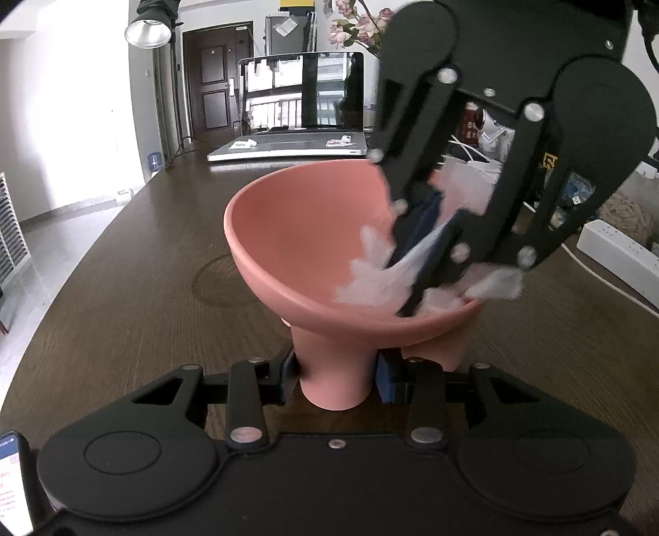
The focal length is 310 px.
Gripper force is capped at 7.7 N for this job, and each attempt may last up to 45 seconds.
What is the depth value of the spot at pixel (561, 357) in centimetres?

~14.6 cm

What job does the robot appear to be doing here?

Handling crumpled tissue at a container

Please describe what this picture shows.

Black robot grippers work around a pink container with crumpled white tissue on a dark wooden table, with an open laptop and a door in the background.

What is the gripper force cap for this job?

The gripper force is capped at 7.7 N.

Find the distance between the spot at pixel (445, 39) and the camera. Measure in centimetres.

~6.4 cm

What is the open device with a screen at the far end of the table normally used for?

Computing tasks

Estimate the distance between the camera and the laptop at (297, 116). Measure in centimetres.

~65.9 cm

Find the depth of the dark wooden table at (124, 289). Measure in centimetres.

~20.2 cm

